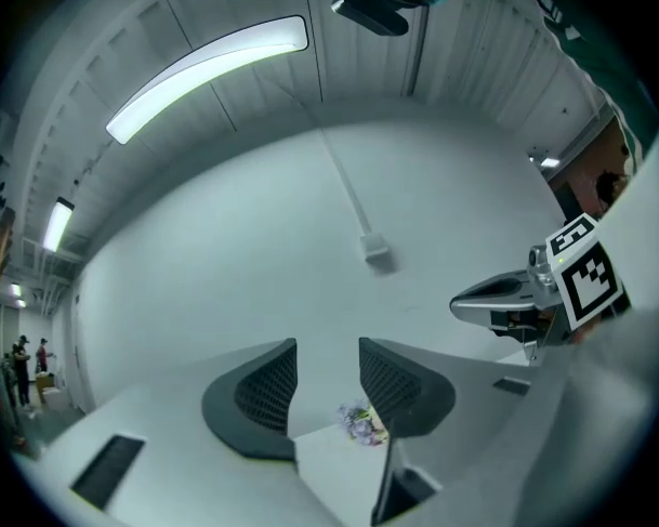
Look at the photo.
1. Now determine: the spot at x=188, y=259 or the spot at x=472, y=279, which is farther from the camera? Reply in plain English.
Of the spot at x=188, y=259 and the spot at x=472, y=279, the more remote from the camera is the spot at x=188, y=259.
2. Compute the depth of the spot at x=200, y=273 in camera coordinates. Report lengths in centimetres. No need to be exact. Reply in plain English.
Relative to the camera, the spot at x=200, y=273 sits at a depth of 64 centimeters.
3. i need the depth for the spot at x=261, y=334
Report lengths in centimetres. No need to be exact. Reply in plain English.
Seen from the camera, the spot at x=261, y=334 lies at a depth of 55 centimeters.
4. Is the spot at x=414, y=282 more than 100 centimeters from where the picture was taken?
No
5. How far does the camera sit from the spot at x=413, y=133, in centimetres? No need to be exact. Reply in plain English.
The spot at x=413, y=133 has a depth from the camera of 83 centimeters.
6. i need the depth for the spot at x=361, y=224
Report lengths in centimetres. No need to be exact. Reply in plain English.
From the viewpoint of this photo, the spot at x=361, y=224 is 65 centimeters away.
